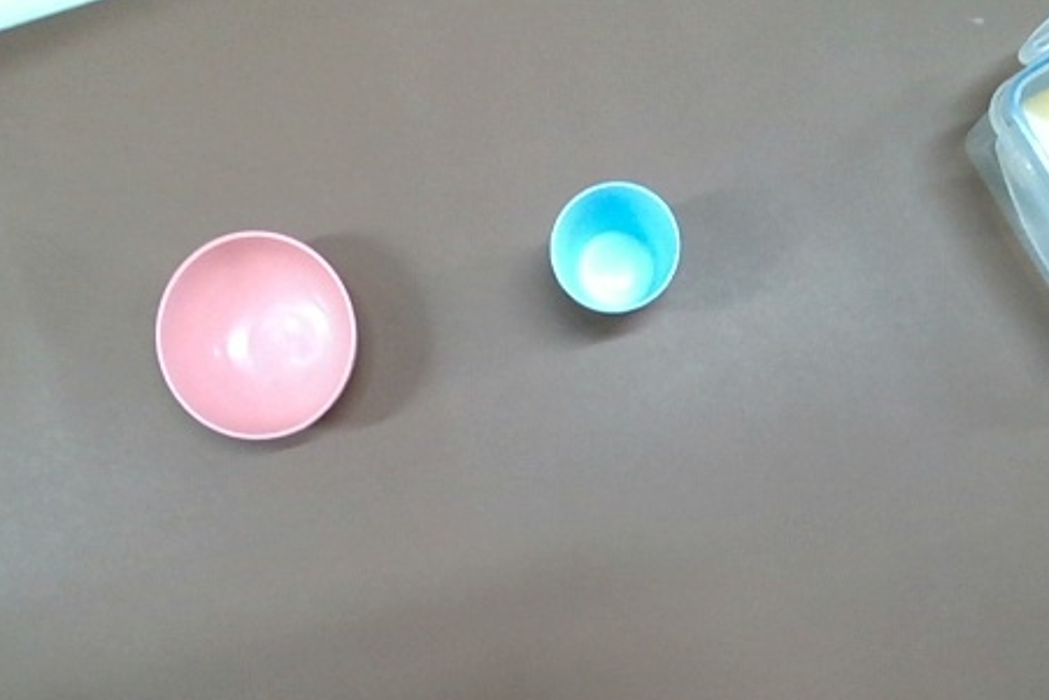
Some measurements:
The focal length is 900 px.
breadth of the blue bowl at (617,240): 3.2 inches.
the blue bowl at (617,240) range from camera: 23.7 inches.
